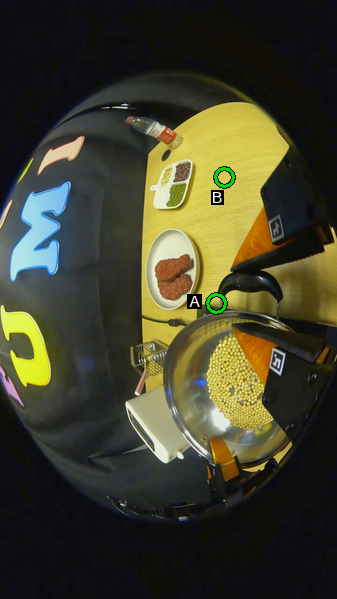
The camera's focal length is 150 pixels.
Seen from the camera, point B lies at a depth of 228mm.
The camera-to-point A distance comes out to 295mm.
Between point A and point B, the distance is 281mm.
